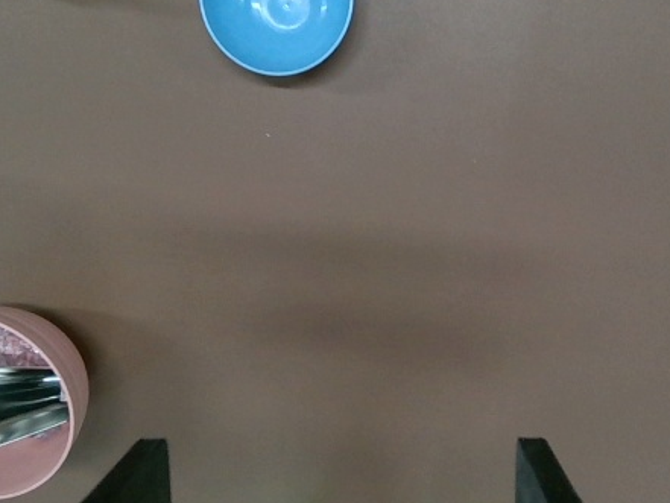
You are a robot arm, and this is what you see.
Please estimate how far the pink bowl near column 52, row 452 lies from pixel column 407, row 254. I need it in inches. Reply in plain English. The direct distance between the pink bowl near column 52, row 452 and pixel column 407, row 254 works out to 16.7 inches.
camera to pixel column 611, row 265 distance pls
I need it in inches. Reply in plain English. Pixel column 611, row 265 has a depth from the camera of 23.1 inches.
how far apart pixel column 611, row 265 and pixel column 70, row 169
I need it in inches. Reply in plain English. Measured point to point, pixel column 611, row 265 and pixel column 70, row 169 are 22.2 inches apart.
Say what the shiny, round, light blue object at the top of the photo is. It looks like a blue bowl or dish, only partly in view.
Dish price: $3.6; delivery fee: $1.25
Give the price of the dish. $3.6
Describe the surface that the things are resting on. A plain, brownish-grey flat surface
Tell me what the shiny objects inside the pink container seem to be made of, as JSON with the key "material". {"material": "metal"}
